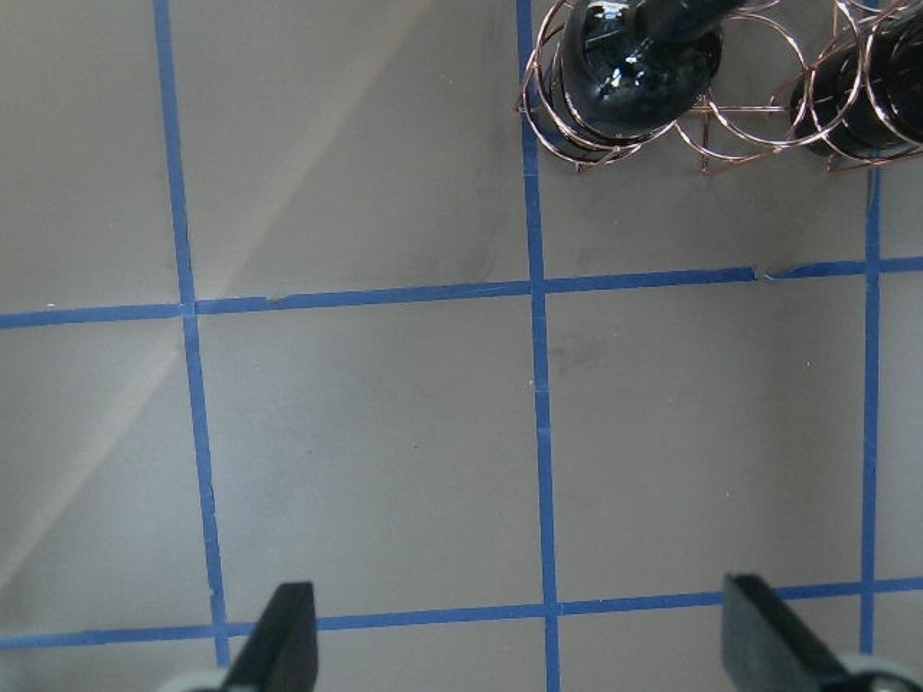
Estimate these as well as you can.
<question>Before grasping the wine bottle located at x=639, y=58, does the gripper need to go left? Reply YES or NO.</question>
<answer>NO</answer>
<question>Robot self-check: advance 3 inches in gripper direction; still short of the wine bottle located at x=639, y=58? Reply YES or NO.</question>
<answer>YES</answer>
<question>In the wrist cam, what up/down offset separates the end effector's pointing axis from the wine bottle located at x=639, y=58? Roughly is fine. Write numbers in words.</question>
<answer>Up seven inches</answer>
